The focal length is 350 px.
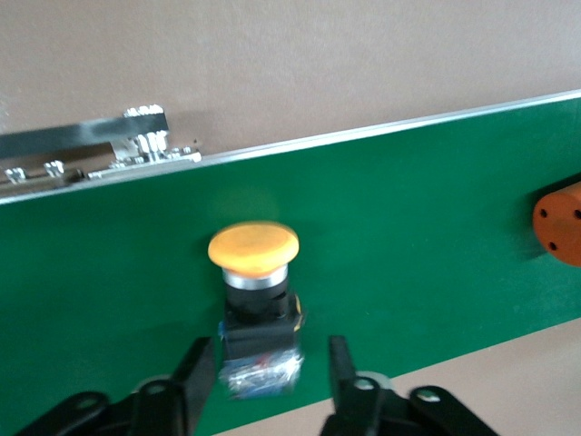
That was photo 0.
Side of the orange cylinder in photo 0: right.
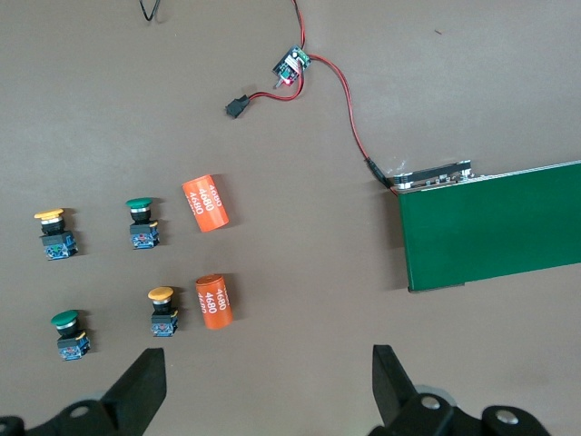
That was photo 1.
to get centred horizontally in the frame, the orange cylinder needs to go right.
